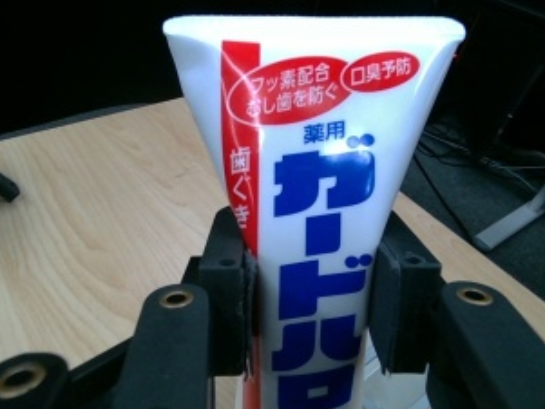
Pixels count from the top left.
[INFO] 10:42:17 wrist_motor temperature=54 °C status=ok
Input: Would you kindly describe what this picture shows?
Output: A white tube with red and blue Japanese lettering is held between two black gripper jaws, with a light wood-patterned tabletop behind it.
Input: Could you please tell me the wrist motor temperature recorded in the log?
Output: 54 °C
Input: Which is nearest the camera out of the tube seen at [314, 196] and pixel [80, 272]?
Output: The tube seen at [314, 196]
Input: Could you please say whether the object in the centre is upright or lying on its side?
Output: It is upright.
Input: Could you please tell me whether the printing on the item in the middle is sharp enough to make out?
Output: Yes, the larger printing is clear enough to read, though the image is slightly soft.
